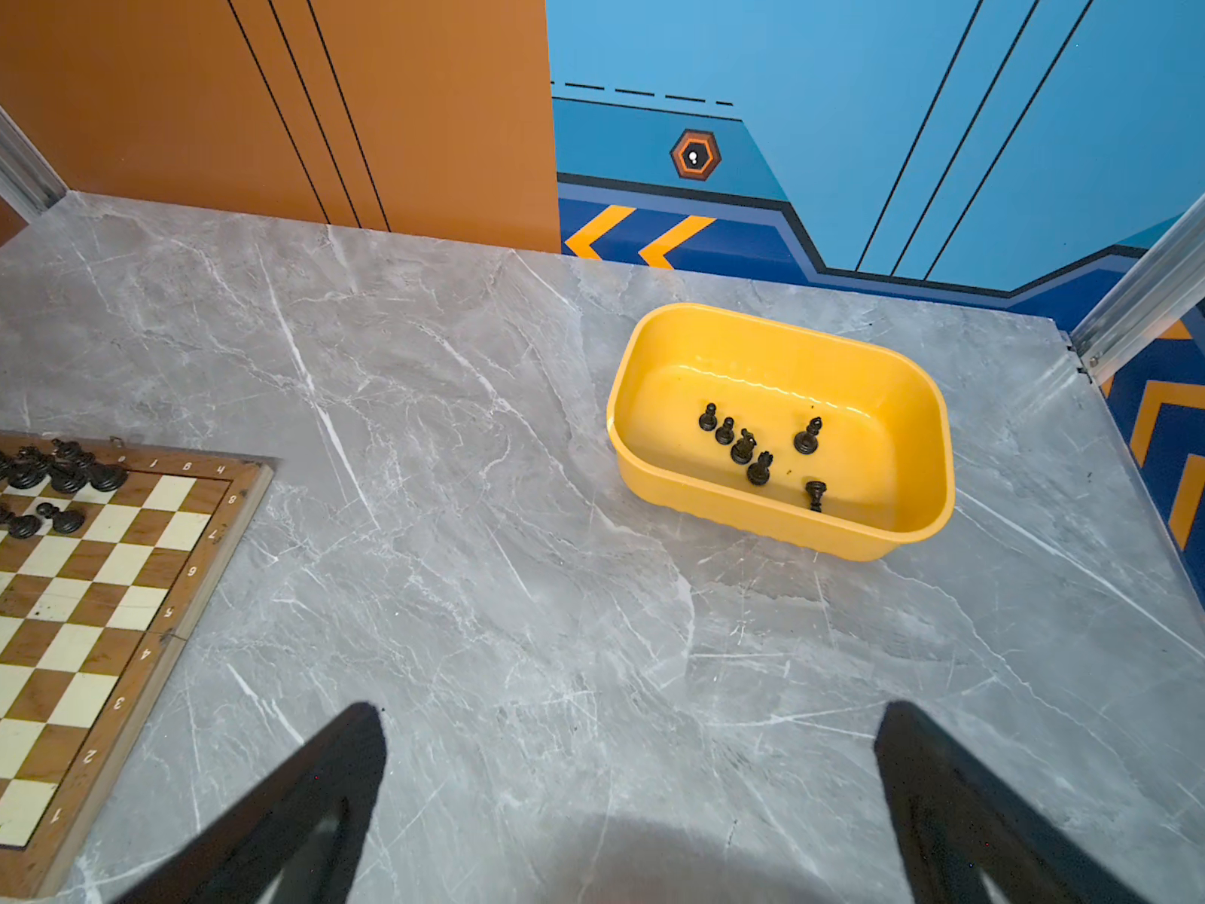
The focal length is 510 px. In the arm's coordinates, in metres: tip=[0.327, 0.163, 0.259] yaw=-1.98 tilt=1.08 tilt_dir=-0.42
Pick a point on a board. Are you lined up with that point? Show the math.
Board: at (60, 619)
Spot straight below the gripper: (613, 790)
Offset right in the picture ≈ -0.359 m
Offset up in the picture ≈ 0.089 m
Picture right, in the arm's axes = (cos(yaw), sin(yaw)) = (cos(-1.98), sin(-1.98)) = (-0.398, -0.917)
Picture up, in the arm's axes = (-sin(yaw), cos(yaw)) = (0.917, -0.398)
Move = offset right · picture right + offset up · picture up = -0.359 · (-0.398, -0.917) + 0.089 · (0.917, -0.398) = (0.224, 0.294) m
Goal = tip + move = (0.327, 0.163) + (0.224, 0.294) = (0.551, 0.457) m
Distance to move = √(0.224² + 0.294²) = 0.370 m
Lined up (within 0.02 m)? 0.370 ≥ 0.02, so no
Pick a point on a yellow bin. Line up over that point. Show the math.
Yellow bin: at (778, 374)
Spot straight below the gripper: (613, 790)
Offset right in the picture ≈ 0.144 m
Offset up in the picture ≈ 0.287 m
Picture right, in the arm's axes = (cos(yaw), sin(yaw)) = (cos(-1.98), sin(-1.98)) = (-0.398, -0.917)
Picture up, in the arm's axes = (-sin(yaw), cos(yaw)) = (0.917, -0.398)
Move = offset right · picture right + offset up · picture up = 0.144 · (-0.398, -0.917) + 0.287 · (0.917, -0.398) = (0.206, -0.246) m
Goal = tip + move = (0.327, 0.163) + (0.206, -0.246) = (0.533, -0.083) m
Distance to move = √(0.206² + (-0.246)²) = 0.321 m
Lined up to begin with (within 0.02 m)? 0.321 ≥ 0.02, so no
